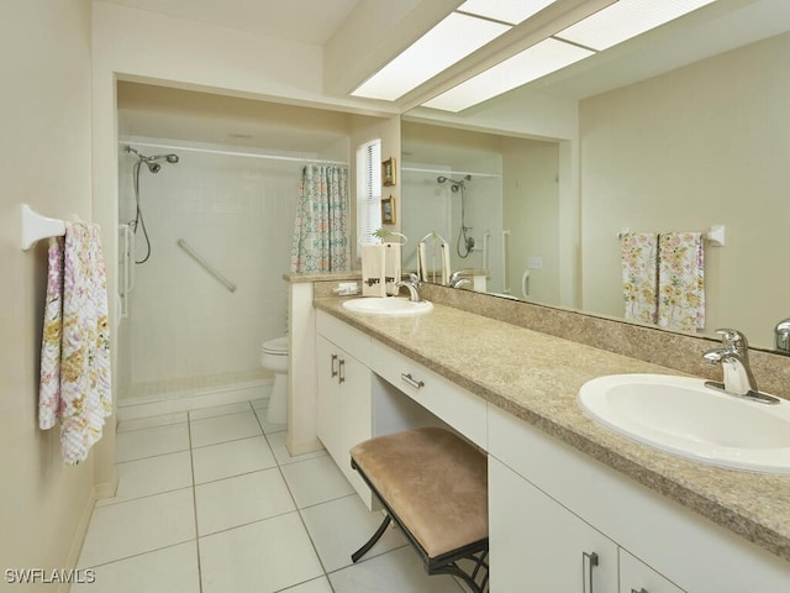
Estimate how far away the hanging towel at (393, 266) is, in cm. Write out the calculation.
Edge pixels: (393, 243), (393, 295)
Physical size ~ 30.8 cm
Size in the image = 295 - 243 = 52 px
Focal length ~ 430 px
Distance = focal length * physical size / size in the image = 430 * 30.8 / 52 = 254.7 cm
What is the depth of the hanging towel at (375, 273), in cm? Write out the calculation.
Edge pixels: (373, 244), (373, 296)
Physical size ~ 29.8 cm
Size in the image = 296 - 244 = 52 px
Distance = focal length * physical size / size in the image = 430 * 29.8 / 52 = 246.4 cm
